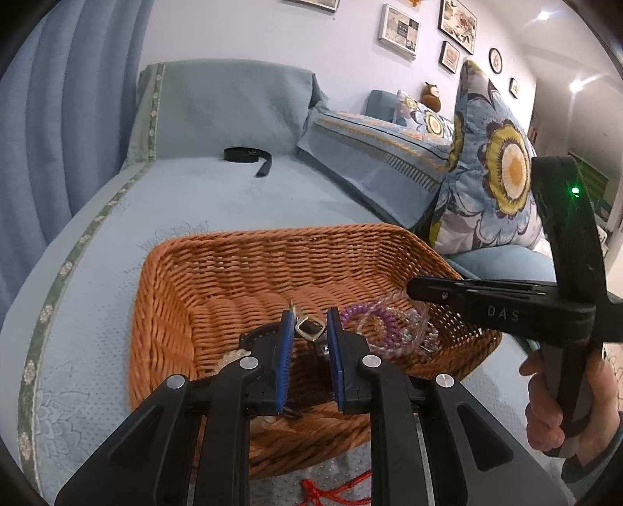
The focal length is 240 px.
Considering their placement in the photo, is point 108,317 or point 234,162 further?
point 234,162

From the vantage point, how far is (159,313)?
13.9 centimetres

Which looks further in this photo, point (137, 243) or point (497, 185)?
point (497, 185)

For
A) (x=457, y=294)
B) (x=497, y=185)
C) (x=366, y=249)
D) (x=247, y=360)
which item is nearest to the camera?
(x=247, y=360)

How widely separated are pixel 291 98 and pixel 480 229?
91.5 cm

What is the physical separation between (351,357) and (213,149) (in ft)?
3.201

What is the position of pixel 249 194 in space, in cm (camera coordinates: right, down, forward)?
(-13.0, -13.3, 48.4)

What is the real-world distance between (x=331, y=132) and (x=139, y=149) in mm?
763

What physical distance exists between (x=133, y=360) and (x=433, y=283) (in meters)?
0.205

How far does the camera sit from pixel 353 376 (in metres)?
0.073

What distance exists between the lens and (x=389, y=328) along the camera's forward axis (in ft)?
0.634

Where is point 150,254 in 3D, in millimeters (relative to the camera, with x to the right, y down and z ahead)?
(-133, -2, 166)

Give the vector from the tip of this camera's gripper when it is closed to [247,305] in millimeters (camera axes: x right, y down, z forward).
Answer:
(-59, 10, 84)

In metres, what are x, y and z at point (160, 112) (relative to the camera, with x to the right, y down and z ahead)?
(-0.603, -0.580, 0.684)

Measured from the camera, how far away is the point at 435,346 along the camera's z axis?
199mm

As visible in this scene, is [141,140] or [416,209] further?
[141,140]

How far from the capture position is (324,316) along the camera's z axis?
21.6 cm

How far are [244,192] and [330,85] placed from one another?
0.978 m

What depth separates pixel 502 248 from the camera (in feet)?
1.178

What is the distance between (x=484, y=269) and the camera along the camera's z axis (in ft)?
1.124

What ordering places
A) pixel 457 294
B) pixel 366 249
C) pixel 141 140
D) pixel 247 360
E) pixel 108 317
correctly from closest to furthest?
pixel 247 360 → pixel 457 294 → pixel 108 317 → pixel 366 249 → pixel 141 140

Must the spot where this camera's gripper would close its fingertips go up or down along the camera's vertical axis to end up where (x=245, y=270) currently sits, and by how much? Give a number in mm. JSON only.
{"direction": "up", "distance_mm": 23}

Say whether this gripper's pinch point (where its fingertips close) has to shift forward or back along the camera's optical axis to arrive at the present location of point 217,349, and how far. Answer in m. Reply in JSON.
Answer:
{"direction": "forward", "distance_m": 0.039}

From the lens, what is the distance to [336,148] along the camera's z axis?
2.454 feet

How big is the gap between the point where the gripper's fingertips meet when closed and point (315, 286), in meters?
0.125

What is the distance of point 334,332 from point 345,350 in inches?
0.56

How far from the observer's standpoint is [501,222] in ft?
1.115
